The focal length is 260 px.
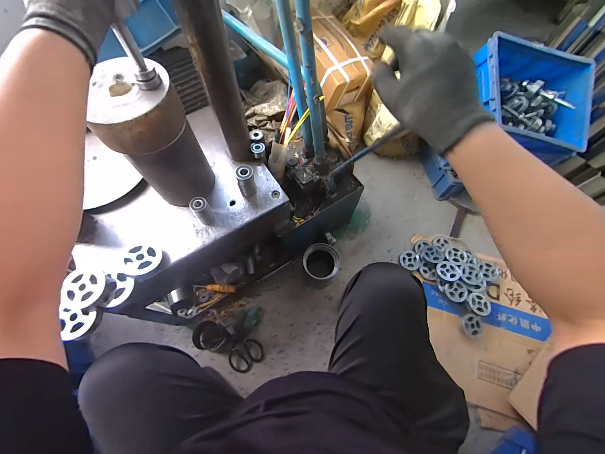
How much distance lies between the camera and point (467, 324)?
2.901 feet

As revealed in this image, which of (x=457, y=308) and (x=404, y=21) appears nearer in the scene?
(x=404, y=21)

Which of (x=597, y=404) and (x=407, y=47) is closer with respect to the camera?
(x=597, y=404)

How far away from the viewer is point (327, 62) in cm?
94.5

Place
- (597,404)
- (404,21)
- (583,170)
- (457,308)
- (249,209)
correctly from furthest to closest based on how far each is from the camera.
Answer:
(583,170) > (457,308) > (404,21) > (249,209) > (597,404)

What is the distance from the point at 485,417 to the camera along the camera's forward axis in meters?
0.829

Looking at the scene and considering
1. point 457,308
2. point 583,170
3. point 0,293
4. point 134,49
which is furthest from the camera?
point 583,170

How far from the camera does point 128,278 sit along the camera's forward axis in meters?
0.516

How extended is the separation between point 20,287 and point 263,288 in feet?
2.658

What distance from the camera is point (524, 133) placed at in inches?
33.19

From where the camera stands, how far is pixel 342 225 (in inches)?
41.70

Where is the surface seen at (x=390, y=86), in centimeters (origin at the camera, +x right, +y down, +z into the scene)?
(10.2, -16.2, 30.3)

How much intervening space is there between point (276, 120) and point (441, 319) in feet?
3.031

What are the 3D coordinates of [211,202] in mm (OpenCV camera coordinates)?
(-215, -59, 618)

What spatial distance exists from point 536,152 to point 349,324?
3.370 feet

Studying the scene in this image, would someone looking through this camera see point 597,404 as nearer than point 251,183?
Yes

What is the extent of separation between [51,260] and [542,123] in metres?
1.264

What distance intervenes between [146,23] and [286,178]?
1.580ft

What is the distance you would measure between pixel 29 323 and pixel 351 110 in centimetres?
116.7

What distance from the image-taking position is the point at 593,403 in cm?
21.6

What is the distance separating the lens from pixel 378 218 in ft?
3.668

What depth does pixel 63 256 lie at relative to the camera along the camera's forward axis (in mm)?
228

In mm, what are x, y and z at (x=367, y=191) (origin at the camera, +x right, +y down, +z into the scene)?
(291, -159, 1177)
